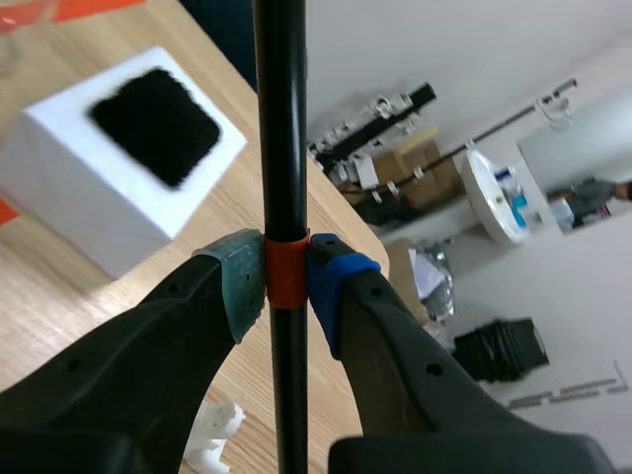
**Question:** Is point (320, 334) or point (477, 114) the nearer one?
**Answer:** Point (320, 334)

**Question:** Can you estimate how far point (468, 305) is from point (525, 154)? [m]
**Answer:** 0.93 metres

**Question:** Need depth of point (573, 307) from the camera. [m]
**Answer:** 2.04 metres

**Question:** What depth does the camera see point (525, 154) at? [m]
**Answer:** 2.18 metres

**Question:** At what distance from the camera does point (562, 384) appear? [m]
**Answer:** 2.05 metres

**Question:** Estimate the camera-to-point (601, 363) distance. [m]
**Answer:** 1.96 metres

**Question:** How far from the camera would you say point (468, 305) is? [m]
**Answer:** 2.30 metres

